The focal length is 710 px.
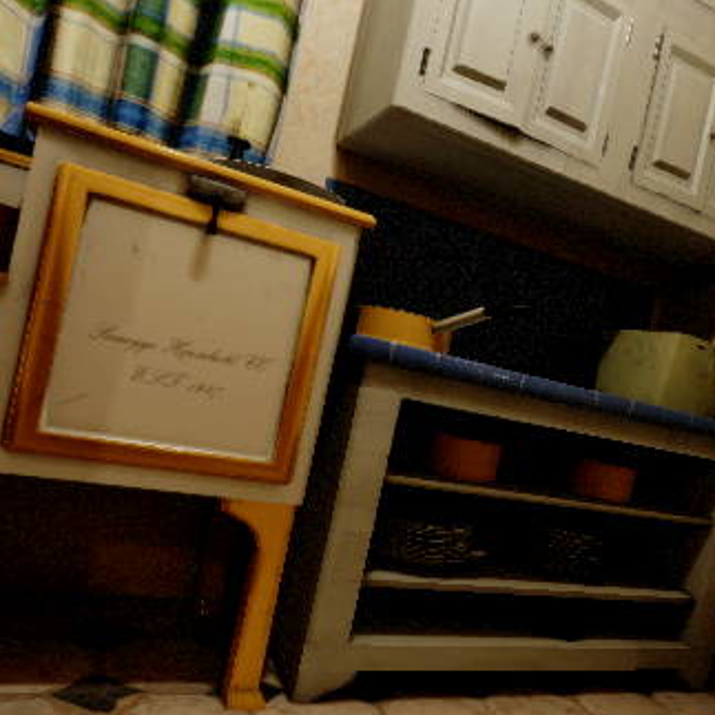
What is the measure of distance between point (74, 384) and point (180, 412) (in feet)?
0.59

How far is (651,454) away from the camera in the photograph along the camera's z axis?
2237 millimetres

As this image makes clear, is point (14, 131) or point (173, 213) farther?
point (14, 131)

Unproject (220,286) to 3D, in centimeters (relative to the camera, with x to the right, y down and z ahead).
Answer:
(-24, -13, 144)

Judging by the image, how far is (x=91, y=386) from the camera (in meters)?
1.39

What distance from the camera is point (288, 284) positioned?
1.48m

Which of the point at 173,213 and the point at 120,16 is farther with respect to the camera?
the point at 120,16

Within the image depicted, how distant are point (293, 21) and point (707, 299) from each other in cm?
157

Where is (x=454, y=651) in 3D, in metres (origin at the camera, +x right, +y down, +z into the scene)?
(0.24, 0.71, 1.66)

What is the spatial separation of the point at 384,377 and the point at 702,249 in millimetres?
1256

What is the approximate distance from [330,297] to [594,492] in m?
0.97

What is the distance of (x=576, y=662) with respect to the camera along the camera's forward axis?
1.77 meters

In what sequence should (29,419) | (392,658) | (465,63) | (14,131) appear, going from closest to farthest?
(29,419)
(392,658)
(465,63)
(14,131)

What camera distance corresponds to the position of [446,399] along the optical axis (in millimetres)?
1609

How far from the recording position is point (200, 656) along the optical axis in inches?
68.0

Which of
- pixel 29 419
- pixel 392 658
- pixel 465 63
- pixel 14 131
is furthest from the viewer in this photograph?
pixel 14 131

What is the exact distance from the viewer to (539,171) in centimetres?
185

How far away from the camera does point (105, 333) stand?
1.39m

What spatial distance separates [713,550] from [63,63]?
2117 mm

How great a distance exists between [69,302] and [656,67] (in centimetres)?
160

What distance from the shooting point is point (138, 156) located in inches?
55.1

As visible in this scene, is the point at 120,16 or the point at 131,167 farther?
the point at 120,16

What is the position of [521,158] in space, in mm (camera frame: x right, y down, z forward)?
(430, -507, 1806)
